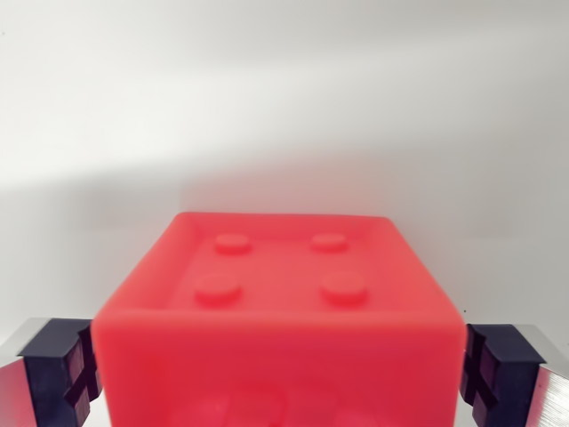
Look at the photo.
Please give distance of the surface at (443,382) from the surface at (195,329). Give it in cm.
3.9

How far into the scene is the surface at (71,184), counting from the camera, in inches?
4.4

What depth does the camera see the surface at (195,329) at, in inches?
2.7

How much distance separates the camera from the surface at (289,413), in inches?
2.8

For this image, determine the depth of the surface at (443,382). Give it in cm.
7.1

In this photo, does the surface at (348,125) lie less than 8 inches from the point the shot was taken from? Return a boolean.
True

